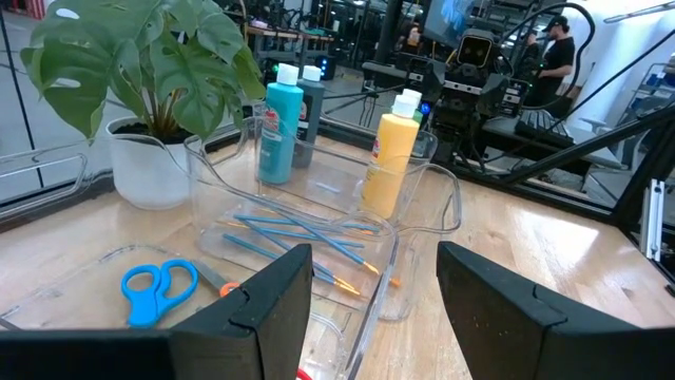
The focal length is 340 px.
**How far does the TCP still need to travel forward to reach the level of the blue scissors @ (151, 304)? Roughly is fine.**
11 centimeters.

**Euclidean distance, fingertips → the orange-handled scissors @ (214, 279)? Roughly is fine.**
24 centimeters.

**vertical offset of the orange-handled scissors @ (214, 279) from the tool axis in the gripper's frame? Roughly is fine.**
Down 12 centimeters.

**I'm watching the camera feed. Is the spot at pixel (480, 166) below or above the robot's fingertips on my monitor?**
Above.

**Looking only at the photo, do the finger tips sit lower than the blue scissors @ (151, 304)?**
No.

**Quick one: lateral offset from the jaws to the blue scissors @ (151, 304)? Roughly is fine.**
Left 15 centimeters.

